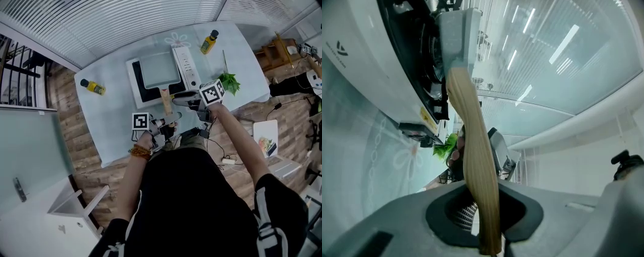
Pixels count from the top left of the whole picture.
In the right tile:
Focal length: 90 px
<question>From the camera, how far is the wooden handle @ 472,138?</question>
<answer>77 millimeters.</answer>
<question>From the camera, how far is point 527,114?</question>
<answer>1052 millimeters.</answer>
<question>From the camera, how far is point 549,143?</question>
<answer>2400 millimeters.</answer>
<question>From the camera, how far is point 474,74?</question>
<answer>605 millimeters.</answer>
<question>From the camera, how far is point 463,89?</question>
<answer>82 millimeters.</answer>
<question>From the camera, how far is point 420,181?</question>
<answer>224 millimeters.</answer>
